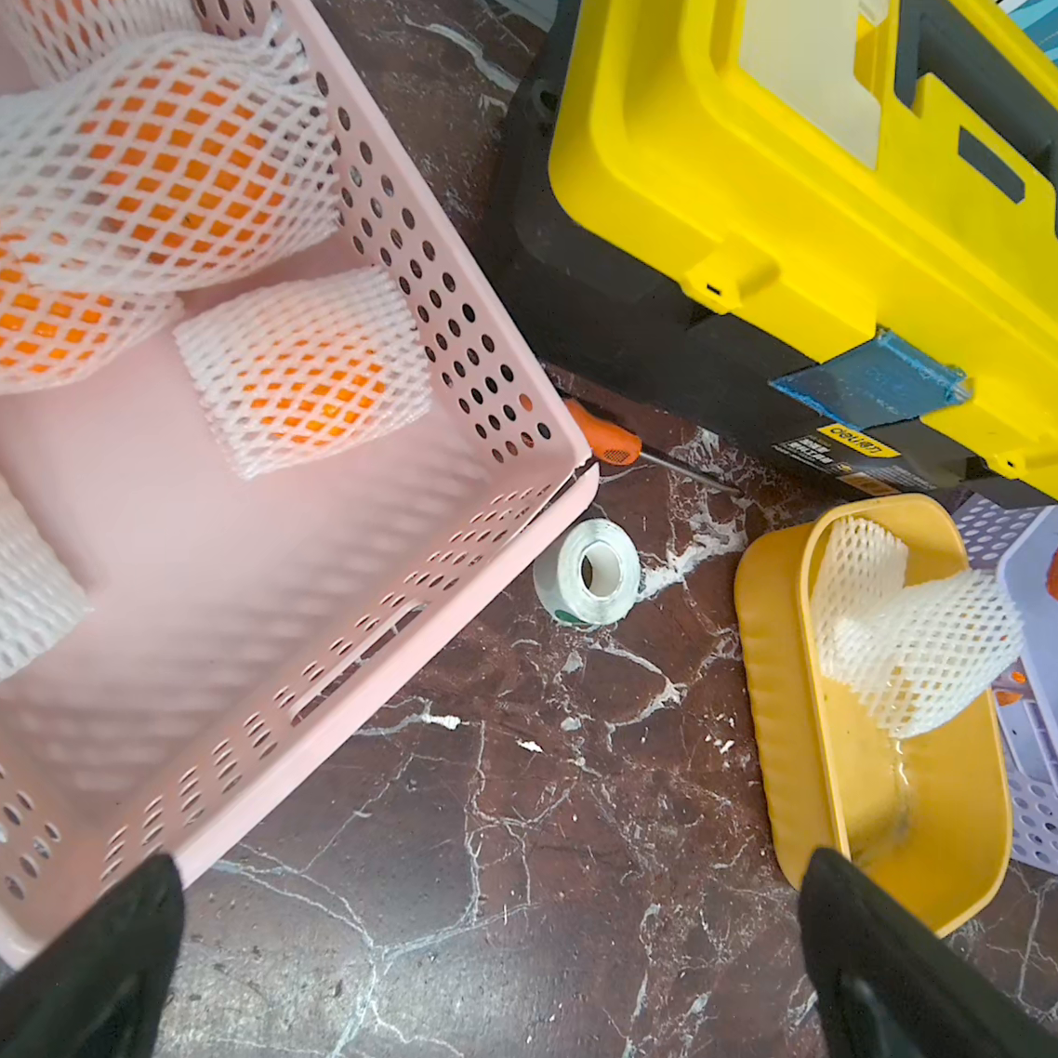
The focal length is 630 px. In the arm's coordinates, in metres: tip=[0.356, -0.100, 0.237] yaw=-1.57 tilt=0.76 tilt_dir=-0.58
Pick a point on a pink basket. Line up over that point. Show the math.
Pink basket: pixel (274, 720)
Spot straight below the gripper: (306, 738)
Gap right in the picture ≈ -0.005 m
Gap up in the picture ≈ 0.001 m
Picture right, in the arm's axes = (cos(yaw), sin(yaw)) = (cos(-1.57), sin(-1.57)) = (0.001, -1.000)
Picture up, in the arm's axes = (-sin(yaw), cos(yaw)) = (1.000, 0.001)
Move = gap right × picture right + gap up × picture up = -0.005 × (0.001, -1.000) + 0.001 × (1.000, 0.001) = (0.001, 0.005) m
Goal = tip + move = (0.356, -0.100) + (0.001, 0.005) = (0.357, -0.095) m
Length of the move = √(0.001² + 0.005²) = 0.005 m
Lined up to begin with (within 0.02 m)? 0.005 < 0.02, so yes
